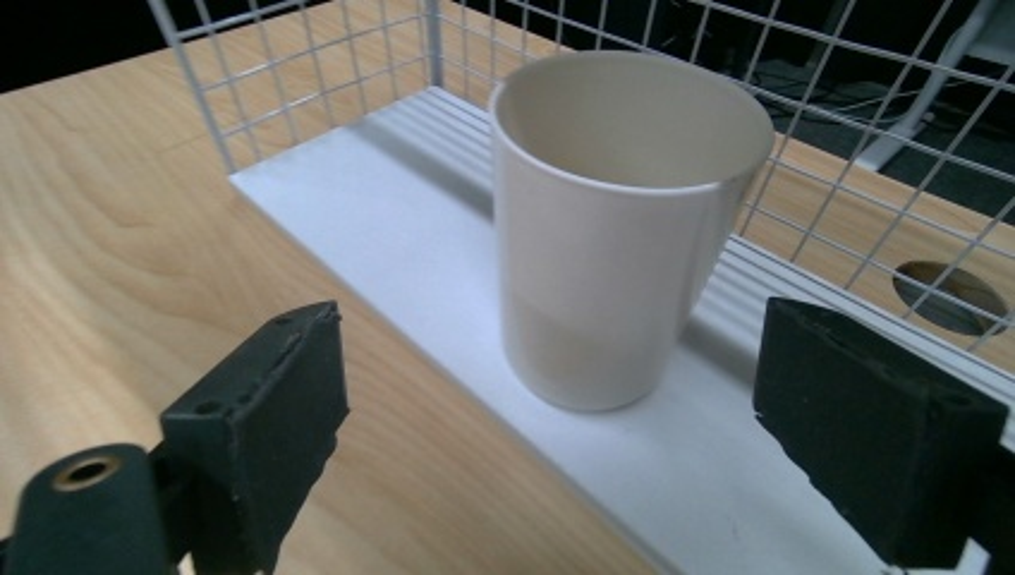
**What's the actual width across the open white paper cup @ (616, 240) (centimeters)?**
about 6.5 centimeters

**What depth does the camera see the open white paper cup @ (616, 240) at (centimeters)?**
about 12.4 centimeters

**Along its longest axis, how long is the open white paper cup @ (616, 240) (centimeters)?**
about 11.5 centimeters

